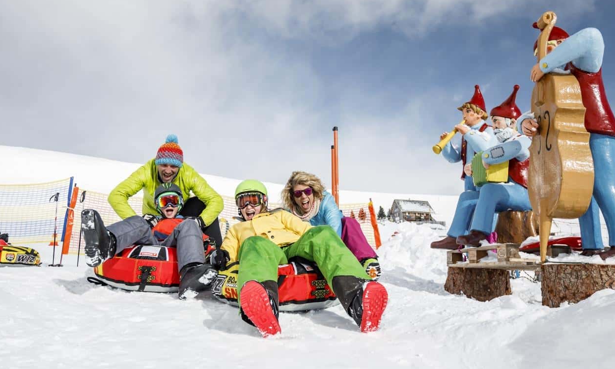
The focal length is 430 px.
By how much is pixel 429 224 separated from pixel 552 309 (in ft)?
76.6

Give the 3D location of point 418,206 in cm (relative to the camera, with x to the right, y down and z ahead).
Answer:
(883, 172, 3457)

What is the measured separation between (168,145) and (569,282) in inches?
146

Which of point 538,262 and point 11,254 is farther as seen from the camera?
point 11,254

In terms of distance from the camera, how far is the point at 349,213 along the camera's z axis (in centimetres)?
1702

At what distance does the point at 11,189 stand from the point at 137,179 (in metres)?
23.3

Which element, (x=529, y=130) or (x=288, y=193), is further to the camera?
(x=288, y=193)

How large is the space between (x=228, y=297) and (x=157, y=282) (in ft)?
2.70

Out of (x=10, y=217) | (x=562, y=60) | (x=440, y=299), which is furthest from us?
(x=10, y=217)

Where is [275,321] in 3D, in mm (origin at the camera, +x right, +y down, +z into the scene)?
(-170, 715, 2270)

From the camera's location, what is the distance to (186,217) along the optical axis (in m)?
4.35

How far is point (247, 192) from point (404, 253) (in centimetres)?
534

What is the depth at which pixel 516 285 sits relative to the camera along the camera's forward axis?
525cm

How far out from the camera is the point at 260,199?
12.0 feet

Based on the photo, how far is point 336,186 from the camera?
9.69 meters

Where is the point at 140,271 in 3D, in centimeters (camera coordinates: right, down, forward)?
(-138, 72, 354)

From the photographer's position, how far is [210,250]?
4023 millimetres

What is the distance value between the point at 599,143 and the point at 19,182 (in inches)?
1287

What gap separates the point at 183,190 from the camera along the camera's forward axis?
4532mm

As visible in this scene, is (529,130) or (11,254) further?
(11,254)

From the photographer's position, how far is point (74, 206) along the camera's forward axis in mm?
9560

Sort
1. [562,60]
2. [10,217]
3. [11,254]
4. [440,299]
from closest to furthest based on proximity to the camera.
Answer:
[562,60] < [440,299] < [11,254] < [10,217]

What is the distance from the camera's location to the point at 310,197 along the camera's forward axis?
4.14m
